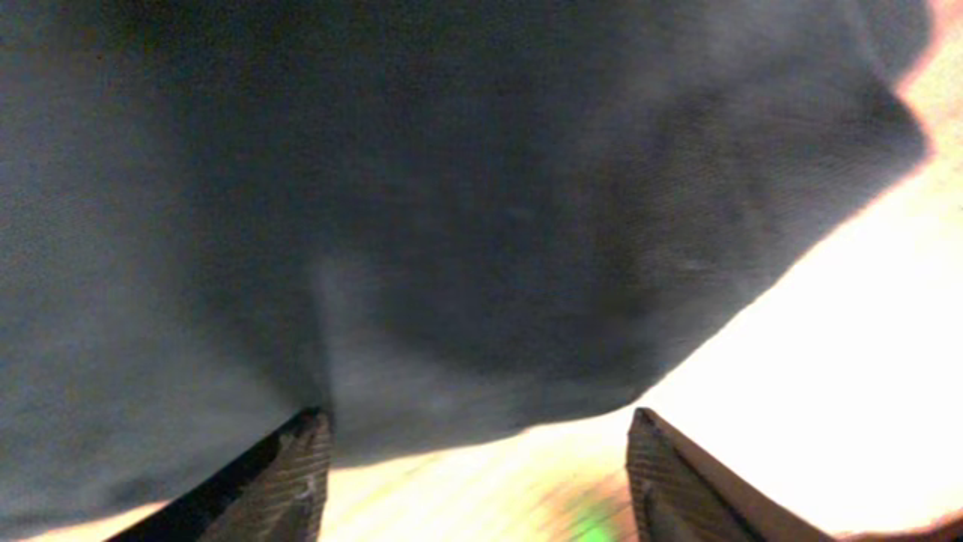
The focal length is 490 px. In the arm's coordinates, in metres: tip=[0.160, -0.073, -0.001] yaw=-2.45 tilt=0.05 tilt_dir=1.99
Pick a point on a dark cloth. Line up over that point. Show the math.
Dark cloth: at (407, 213)
Going straight down, the gripper lands at: (477, 392)
Gap right in the image ~ -0.013 m
Gap up in the image ~ 0.042 m
Image right, in the arm's axes = (cos(yaw), sin(yaw)) = (cos(-2.45), sin(-2.45)) = (-0.770, -0.638)
Image up, in the arm's axes = (-sin(yaw), cos(yaw)) = (0.638, -0.770)
Move = gap right * image right + gap up * image up = -0.013 * (-0.770, -0.638) + 0.042 * (0.638, -0.770) = (0.037, -0.024) m
Goal = tip + move = (0.160, -0.073) + (0.037, -0.024) = (0.197, -0.097) m
Length of the move = sqrt(0.037**2 + (-0.024)**2) = 0.044 m
Lined up before moving (within 0.02 m)? 0.044 >= 0.02, so no
